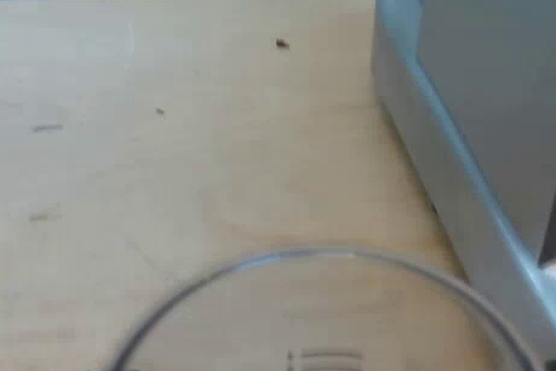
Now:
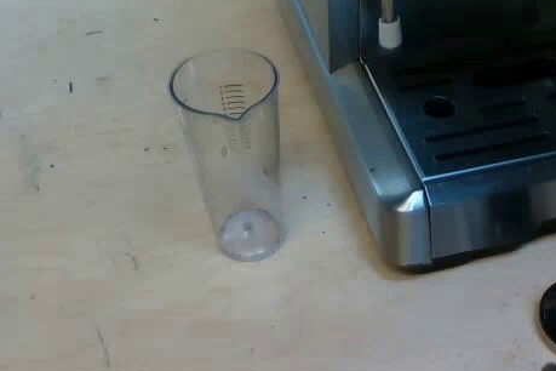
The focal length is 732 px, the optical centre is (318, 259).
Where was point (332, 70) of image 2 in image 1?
[545, 261]
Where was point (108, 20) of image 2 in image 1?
[78, 106]
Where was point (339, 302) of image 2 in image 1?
out of view
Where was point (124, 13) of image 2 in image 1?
[108, 98]
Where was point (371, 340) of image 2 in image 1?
out of view
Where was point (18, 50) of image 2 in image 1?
out of view
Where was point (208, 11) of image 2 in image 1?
[254, 103]
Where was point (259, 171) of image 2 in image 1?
out of view
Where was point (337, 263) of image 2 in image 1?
out of view
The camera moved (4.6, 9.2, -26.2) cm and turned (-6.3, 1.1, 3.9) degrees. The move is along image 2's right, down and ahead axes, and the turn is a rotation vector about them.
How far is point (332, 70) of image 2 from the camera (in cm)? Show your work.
Same point in image 1: (545, 261)
Lens distortion: small
With the camera's turn undone = (545, 261) rotated by (6.3, -1.1, -3.9) degrees = (528, 165)
Disparity in x = 528 - 332 = 196 px
Pixels from centre = 528 - 318 = 210 px
Depth = (focal length · move right - pixels from centre · move ahead) / disparity = (732 · 4.6 - 210 · (-26.2)) / 196 = (3367.2 - (-5502)) / 196 = 8869.2 / 196 = 45.3 cm
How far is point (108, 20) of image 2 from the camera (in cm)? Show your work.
Same point in image 1: (78, 106)
Lens distortion: small
With the camera's turn undone = (78, 106) rotated by (6.3, -1.1, -3.9) degrees = (42, 36)
Disparity in x = 42 - 108 = -66 px
Pixels from centre = 42 - 318 = -276 px
Depth = (focal length · move right - pixels from centre · move ahead) / disparity = (732 · 4.6 - (-276) · (-26.2)) / (-66) = (3367.2 - 7231.2) / (-66) = -3864 / (-66) = 58.5 cm
